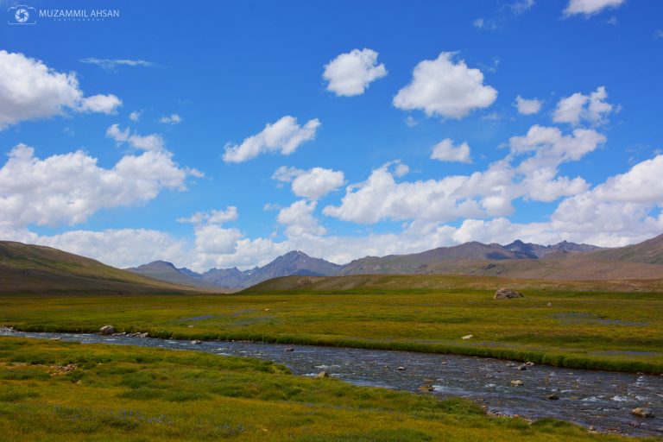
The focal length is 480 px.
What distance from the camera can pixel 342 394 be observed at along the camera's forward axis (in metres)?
29.9

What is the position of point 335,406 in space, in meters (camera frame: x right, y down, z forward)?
(0.22, 10.27, 26.81)

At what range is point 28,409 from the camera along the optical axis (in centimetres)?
2161

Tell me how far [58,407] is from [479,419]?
2009 centimetres

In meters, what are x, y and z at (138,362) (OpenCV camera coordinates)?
(-16.19, 11.84, 40.56)

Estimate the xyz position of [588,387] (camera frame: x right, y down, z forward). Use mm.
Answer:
(18348, 11872, 34531)

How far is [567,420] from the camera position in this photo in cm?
2550

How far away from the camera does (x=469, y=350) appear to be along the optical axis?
50.9m

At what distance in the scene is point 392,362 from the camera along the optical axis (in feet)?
151

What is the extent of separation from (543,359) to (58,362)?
42.8 meters

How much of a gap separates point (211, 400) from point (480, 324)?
185ft

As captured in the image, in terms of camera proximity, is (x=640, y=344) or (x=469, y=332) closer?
(x=640, y=344)

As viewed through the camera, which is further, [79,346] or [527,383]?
[79,346]

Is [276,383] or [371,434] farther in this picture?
[276,383]

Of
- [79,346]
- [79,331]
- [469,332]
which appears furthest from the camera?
[79,331]

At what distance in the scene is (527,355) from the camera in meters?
47.1

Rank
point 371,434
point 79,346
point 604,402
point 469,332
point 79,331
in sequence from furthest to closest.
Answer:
point 79,331 → point 469,332 → point 79,346 → point 604,402 → point 371,434

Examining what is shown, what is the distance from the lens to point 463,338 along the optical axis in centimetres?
5969

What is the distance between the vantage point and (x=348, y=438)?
18797 mm

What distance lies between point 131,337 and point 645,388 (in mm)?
63645

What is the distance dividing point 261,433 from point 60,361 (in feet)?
93.3

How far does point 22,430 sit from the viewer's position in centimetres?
1823

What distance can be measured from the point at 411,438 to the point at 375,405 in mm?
8724
